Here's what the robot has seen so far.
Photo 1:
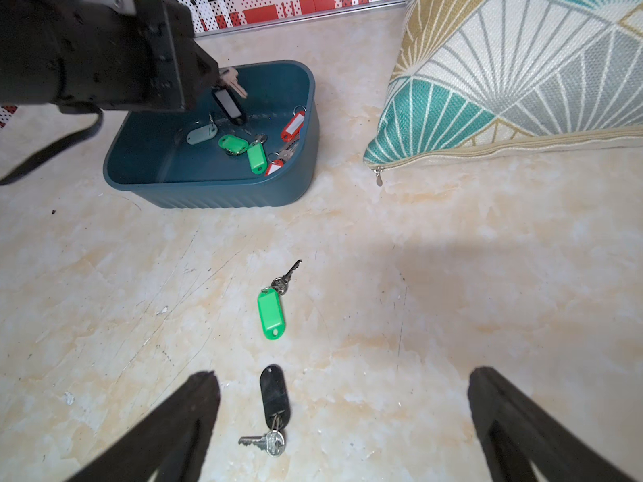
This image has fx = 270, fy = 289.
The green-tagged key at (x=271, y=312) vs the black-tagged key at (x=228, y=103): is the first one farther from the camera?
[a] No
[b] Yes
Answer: a
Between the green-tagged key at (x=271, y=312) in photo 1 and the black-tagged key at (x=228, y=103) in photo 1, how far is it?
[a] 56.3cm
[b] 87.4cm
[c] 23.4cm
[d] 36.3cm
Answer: c
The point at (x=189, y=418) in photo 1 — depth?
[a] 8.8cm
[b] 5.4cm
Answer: a
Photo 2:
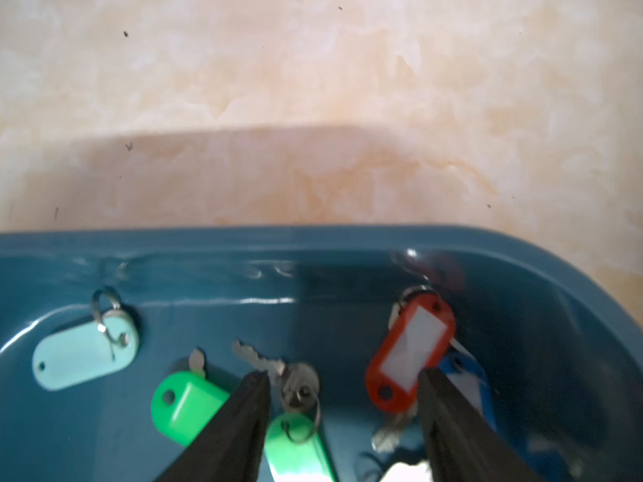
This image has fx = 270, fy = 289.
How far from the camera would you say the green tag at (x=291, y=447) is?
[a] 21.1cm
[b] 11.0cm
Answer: b
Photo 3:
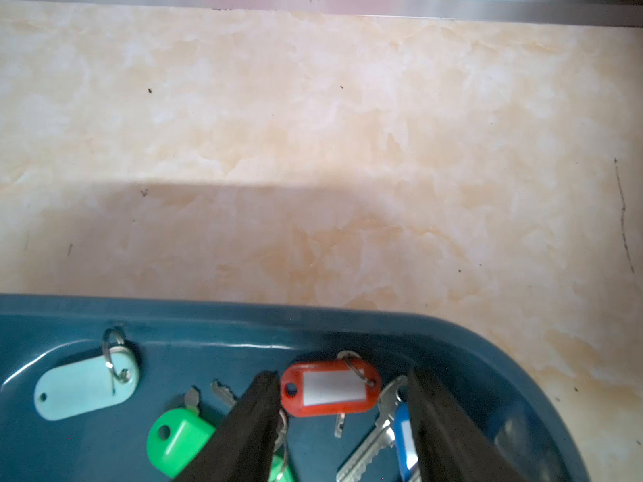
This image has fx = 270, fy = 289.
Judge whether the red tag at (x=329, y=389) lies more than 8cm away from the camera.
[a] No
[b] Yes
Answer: b
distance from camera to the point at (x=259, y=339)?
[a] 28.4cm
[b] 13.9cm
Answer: b
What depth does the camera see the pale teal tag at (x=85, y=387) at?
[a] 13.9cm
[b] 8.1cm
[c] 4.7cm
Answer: a
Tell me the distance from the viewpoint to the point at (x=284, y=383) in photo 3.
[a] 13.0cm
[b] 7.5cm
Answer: a
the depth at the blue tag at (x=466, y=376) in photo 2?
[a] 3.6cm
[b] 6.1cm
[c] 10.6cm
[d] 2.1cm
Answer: c
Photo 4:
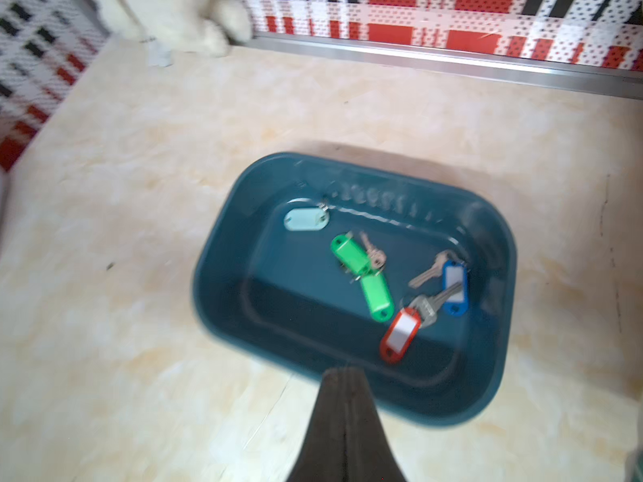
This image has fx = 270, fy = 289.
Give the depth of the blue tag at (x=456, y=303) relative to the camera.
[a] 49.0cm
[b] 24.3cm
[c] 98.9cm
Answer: b
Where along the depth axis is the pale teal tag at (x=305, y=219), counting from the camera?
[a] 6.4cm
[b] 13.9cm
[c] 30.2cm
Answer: c
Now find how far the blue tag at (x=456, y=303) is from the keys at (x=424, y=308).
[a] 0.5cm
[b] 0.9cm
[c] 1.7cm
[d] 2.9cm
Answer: d
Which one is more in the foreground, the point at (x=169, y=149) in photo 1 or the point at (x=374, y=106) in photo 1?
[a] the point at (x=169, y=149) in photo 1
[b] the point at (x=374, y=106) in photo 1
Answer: b
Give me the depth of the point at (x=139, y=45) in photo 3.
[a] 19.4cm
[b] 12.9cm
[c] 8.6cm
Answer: a
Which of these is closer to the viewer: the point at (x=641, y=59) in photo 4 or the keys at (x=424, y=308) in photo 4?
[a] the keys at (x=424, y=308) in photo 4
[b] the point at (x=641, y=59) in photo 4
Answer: a
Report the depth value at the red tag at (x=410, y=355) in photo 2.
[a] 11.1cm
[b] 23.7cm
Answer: a
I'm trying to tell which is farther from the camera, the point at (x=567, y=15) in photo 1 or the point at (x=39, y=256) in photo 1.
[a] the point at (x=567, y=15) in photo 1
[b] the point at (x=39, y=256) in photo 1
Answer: b
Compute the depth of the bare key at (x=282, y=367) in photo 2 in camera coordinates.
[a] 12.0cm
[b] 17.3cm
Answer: a
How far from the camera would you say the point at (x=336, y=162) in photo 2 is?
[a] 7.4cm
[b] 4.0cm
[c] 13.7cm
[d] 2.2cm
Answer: c
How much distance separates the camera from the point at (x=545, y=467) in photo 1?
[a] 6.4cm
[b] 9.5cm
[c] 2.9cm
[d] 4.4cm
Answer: a
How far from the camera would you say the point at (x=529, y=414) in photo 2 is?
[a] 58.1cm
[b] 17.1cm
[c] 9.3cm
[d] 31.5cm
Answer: c
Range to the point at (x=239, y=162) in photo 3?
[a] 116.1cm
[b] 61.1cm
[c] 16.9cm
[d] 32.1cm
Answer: c
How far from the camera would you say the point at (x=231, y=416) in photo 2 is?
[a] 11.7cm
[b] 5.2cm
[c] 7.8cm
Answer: c
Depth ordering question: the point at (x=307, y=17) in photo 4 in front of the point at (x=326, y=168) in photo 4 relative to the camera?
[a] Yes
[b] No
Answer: b
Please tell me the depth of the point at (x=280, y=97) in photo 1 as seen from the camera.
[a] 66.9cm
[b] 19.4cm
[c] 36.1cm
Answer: c
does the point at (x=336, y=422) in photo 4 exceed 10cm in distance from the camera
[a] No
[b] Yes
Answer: a
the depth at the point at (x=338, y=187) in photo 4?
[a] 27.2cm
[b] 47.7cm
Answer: a
